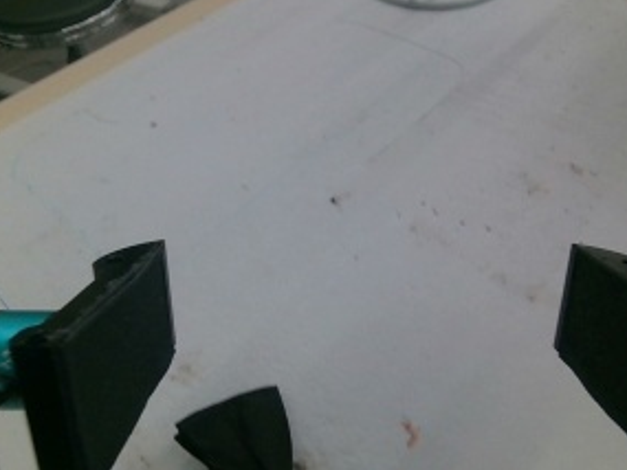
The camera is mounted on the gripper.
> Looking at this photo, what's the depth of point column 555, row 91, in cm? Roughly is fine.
33 cm from the camera.
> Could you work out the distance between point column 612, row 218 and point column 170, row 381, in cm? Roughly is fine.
Around 25 cm.
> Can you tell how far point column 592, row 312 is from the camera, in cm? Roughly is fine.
Point column 592, row 312 sits about 9 cm away.
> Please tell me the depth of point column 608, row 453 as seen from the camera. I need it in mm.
It's 189 mm away.
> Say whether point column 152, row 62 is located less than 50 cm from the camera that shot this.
Yep.
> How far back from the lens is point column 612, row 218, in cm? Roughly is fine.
Around 26 cm.
